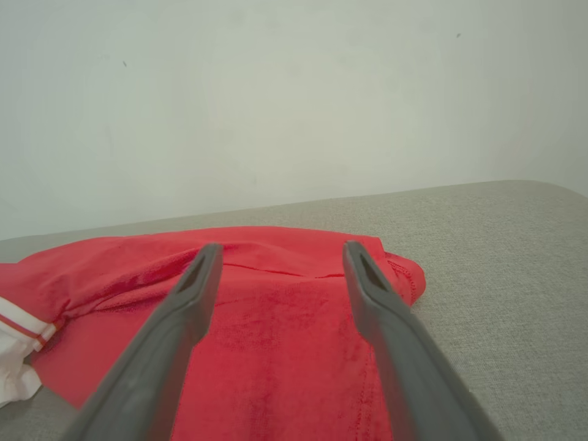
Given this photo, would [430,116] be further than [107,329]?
Yes

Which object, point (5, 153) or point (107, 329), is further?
point (5, 153)

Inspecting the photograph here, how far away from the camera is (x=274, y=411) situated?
16.0 centimetres

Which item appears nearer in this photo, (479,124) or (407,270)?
(407,270)

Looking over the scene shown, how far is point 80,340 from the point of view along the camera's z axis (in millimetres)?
217

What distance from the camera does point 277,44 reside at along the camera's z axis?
1.768ft

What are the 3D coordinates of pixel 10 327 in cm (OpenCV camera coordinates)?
(-20.9, 7.9, 21.0)

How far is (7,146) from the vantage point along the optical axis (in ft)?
2.108

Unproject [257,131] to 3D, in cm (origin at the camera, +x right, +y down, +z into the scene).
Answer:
(-7.0, -17.1, 60.0)

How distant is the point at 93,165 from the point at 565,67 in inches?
35.89

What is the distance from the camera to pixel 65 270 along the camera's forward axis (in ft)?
0.787

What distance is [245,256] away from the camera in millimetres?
231

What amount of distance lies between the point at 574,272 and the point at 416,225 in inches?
5.74

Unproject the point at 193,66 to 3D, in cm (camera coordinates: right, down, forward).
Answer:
(-17.9, -27.5, 56.0)

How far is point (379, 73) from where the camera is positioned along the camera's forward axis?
0.547 m

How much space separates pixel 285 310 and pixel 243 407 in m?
0.061

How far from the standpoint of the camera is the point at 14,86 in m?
0.590

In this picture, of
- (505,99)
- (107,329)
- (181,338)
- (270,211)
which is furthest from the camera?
(505,99)

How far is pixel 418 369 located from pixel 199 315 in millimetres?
58

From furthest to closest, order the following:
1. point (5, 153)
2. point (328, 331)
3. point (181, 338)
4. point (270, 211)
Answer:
point (5, 153), point (270, 211), point (328, 331), point (181, 338)

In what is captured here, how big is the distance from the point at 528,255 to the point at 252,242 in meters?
0.254

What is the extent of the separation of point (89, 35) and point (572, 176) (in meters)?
0.943

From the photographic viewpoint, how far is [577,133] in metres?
0.555
